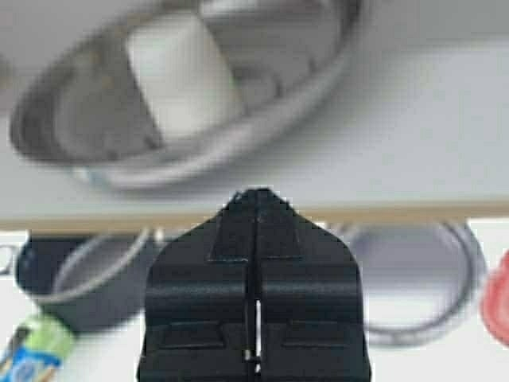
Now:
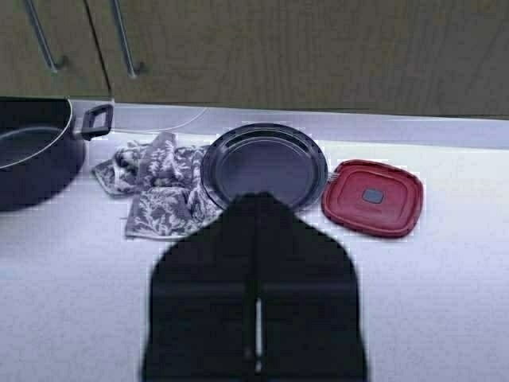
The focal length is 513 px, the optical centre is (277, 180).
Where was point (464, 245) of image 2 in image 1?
out of view
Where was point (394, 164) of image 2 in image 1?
out of view
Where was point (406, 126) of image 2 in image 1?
out of view
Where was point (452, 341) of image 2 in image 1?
out of view
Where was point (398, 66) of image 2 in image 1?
out of view
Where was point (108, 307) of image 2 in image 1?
out of view
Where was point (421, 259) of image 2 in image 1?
out of view
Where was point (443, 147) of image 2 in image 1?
out of view
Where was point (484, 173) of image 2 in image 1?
out of view
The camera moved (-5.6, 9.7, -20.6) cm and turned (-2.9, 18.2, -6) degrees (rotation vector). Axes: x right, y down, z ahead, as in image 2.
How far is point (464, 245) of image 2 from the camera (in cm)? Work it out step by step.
In image 1: out of view, so can't triangulate
Depth ≈ 77.6 cm
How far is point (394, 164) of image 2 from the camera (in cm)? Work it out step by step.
In image 1: out of view, so can't triangulate
Depth ≈ 90.3 cm
